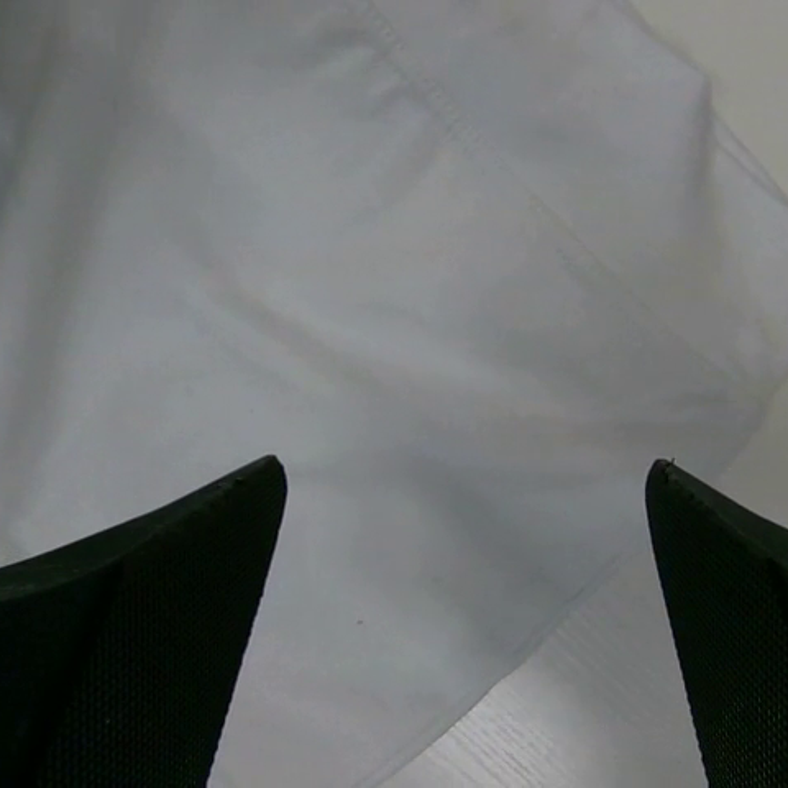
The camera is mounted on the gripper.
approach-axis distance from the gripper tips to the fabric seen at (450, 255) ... 10.8 centimeters.
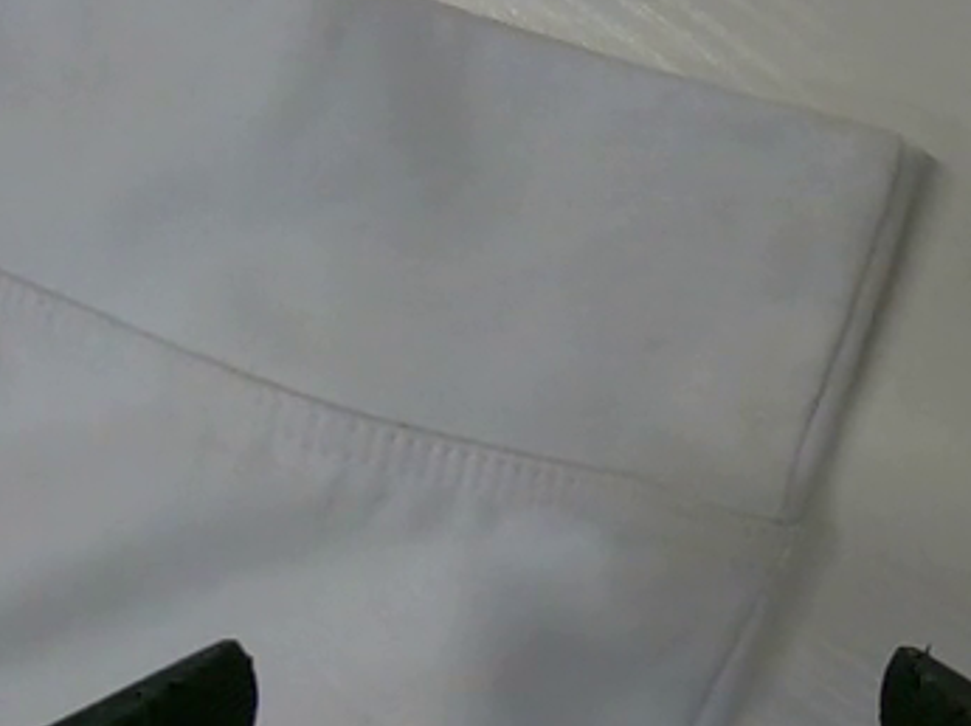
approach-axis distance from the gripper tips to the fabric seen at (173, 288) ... 8.2 centimeters.
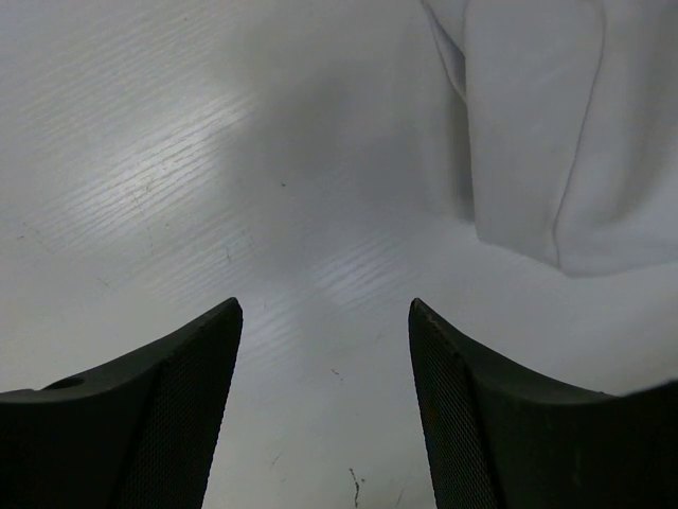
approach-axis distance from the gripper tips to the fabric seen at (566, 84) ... 9.3 centimeters.
